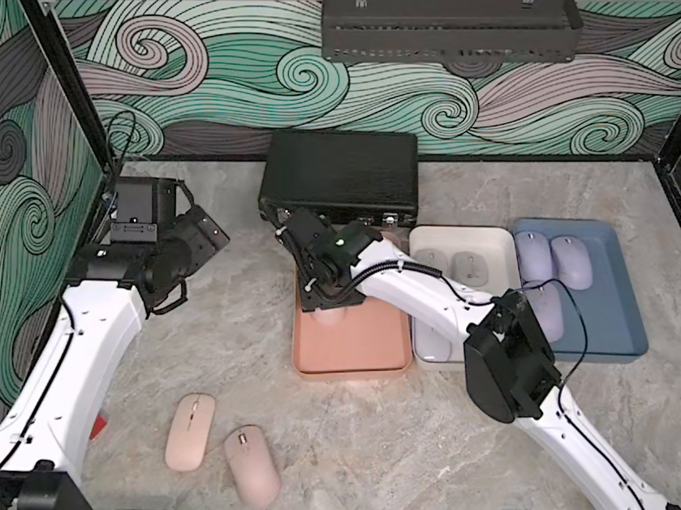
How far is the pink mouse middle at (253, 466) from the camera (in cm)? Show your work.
Endpoints: (239, 424), (267, 509)
Physical span ≈ 11.9 cm
Span in pixels = √((267 − 239)² + (509 − 424)²) = 89 px
Focal length ≈ 590 px
Depth = focal length × physical span / span in pixels = 590 × 11.9 / 89 = 78.9 cm
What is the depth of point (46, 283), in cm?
105.8
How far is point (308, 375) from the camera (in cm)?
91.8
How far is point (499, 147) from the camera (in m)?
1.267
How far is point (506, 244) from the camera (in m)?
1.064
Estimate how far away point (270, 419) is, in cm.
88.8
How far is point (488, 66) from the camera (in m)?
1.121
